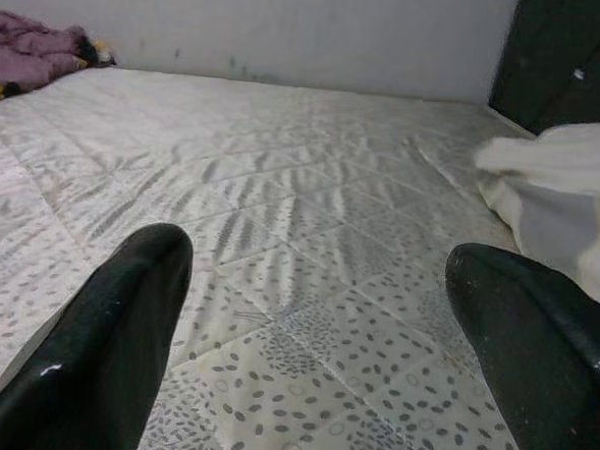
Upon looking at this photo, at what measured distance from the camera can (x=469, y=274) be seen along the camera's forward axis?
93 millimetres

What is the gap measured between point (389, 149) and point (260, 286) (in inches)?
21.28

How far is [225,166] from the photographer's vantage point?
679 millimetres

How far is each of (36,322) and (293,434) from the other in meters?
0.230

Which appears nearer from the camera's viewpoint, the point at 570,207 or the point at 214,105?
the point at 570,207

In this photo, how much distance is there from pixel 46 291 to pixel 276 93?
0.982 meters

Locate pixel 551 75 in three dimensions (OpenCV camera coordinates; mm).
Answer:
(598, -355, 984)

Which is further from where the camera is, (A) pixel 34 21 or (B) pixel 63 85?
(A) pixel 34 21

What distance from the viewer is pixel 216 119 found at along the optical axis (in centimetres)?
91.6

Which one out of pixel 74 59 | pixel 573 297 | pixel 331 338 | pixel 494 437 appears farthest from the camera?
pixel 74 59

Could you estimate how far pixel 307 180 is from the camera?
2.168ft

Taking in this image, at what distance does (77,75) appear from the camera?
120.7 cm

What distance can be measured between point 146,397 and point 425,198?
61.8 centimetres

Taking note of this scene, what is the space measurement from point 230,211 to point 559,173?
0.394 m

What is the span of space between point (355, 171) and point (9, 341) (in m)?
0.547

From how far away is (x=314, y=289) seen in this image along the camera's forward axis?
41.2 centimetres

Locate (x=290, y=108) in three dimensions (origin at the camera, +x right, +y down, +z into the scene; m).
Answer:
(-0.025, -0.304, 1.075)

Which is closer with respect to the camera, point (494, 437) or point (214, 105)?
point (494, 437)

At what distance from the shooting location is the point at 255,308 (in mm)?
378

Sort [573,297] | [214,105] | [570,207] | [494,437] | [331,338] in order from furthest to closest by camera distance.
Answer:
[214,105], [570,207], [331,338], [494,437], [573,297]

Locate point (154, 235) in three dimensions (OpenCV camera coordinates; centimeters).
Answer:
(-3.3, 0.2, 9.3)

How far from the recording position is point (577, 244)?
1.266ft

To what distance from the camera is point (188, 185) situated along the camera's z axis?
597 millimetres
